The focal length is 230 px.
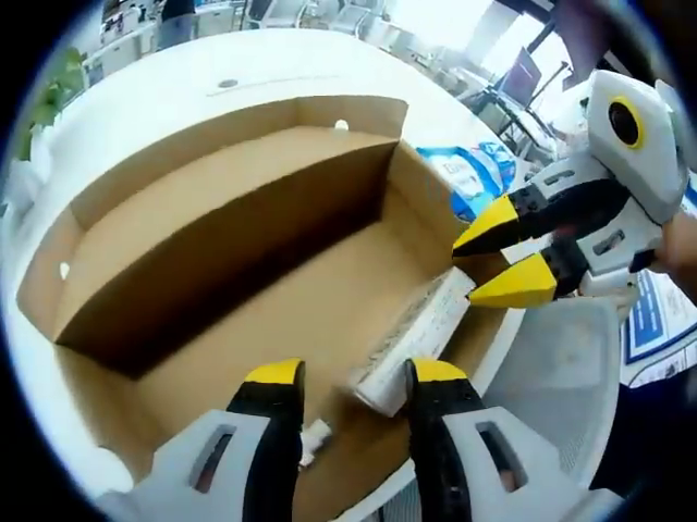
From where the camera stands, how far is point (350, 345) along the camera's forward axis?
0.577 ft

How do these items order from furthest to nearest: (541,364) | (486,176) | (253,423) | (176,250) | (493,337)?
(486,176) > (541,364) > (493,337) > (176,250) > (253,423)

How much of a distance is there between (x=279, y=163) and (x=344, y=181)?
5.3 centimetres

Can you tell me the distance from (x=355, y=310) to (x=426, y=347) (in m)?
0.075

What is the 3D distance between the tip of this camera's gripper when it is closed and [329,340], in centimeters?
5.2

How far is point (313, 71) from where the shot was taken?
0.366m

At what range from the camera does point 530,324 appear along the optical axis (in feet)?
0.858

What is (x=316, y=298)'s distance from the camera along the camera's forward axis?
0.181 meters

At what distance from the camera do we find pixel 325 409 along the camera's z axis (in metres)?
0.145

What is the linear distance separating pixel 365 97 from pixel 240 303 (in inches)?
8.37

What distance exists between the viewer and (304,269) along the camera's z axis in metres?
0.188

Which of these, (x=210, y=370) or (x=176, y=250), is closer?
(x=176, y=250)

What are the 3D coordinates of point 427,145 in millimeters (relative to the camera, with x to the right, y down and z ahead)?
(122, -198, 352)

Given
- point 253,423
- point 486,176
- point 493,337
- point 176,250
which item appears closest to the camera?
point 253,423

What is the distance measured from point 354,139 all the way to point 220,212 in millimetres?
121

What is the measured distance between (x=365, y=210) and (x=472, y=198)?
150 mm

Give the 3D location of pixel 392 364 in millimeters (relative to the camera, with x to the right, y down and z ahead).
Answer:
(20, 60, 119)

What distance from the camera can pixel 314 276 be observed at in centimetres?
18.8

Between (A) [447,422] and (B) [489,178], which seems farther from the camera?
(B) [489,178]

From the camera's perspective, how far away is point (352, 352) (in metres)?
0.174

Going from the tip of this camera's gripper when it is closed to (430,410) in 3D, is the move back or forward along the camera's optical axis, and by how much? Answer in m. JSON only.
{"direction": "back", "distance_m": 0.063}

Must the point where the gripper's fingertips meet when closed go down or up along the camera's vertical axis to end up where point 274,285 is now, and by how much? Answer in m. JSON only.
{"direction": "up", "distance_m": 0.029}

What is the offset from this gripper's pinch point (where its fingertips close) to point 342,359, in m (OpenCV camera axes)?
(-0.009, 0.028, 0.044)

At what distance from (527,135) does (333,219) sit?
2.519 ft

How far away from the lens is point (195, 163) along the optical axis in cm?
17.1

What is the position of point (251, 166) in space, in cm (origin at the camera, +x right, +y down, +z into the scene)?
(-7.2, -6.3, 13.6)

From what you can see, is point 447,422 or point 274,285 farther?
point 274,285
